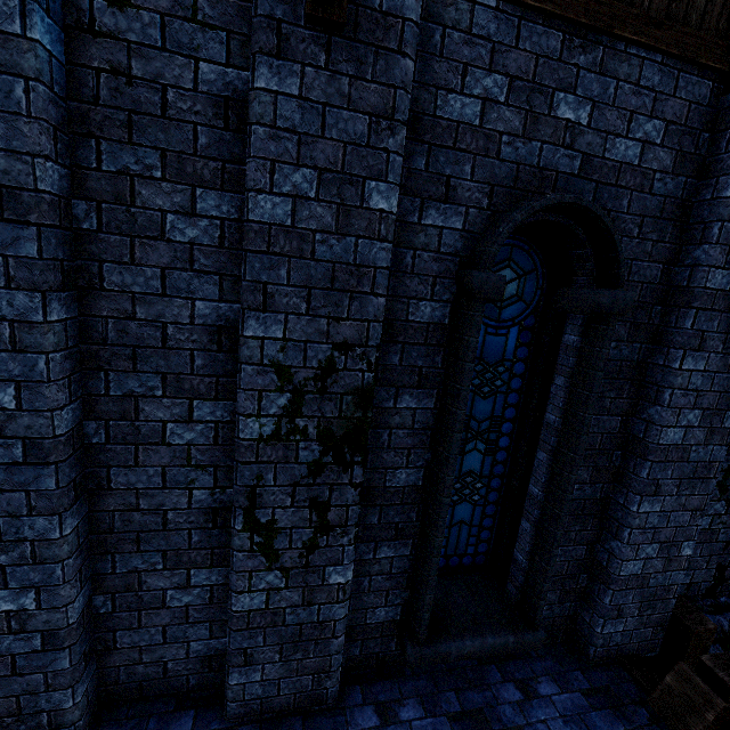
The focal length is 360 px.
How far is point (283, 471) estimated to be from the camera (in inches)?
108

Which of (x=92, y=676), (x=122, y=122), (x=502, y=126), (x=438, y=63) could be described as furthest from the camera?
(x=92, y=676)

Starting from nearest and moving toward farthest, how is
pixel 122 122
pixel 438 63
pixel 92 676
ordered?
1. pixel 122 122
2. pixel 438 63
3. pixel 92 676

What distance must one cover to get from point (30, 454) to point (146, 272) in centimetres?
139

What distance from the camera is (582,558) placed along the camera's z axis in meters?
4.06

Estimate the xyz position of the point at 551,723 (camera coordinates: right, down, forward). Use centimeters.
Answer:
(176, 339, 345)

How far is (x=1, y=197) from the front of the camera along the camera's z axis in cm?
202

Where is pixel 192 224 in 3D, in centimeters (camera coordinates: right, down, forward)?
(-119, -97, 250)

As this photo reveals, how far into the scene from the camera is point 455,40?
2.60 metres

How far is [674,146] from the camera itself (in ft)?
10.4

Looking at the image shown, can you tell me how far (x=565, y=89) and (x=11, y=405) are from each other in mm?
4485

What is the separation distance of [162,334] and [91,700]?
3175 mm

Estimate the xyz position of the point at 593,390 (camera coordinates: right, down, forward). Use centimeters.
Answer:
(202, 23, 323)

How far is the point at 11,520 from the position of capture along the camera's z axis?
7.91 ft

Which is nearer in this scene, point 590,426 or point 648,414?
point 590,426

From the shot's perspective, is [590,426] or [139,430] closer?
[139,430]

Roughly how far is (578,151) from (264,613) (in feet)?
15.0

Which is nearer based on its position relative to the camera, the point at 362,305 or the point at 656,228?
the point at 362,305

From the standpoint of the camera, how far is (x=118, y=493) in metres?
2.81

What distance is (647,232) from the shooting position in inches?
130

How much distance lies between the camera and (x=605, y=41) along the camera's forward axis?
2826 mm

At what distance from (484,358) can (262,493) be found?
2.44 m

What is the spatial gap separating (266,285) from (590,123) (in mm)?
2903
